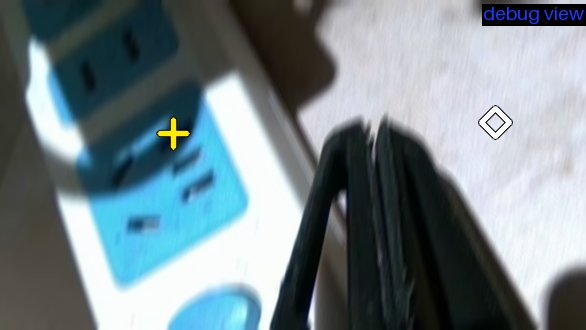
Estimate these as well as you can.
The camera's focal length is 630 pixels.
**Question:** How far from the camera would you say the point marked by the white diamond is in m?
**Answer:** 0.140 meters

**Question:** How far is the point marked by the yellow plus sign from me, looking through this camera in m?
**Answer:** 0.142 meters

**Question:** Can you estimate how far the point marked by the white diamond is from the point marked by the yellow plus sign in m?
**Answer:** 0.073 meters

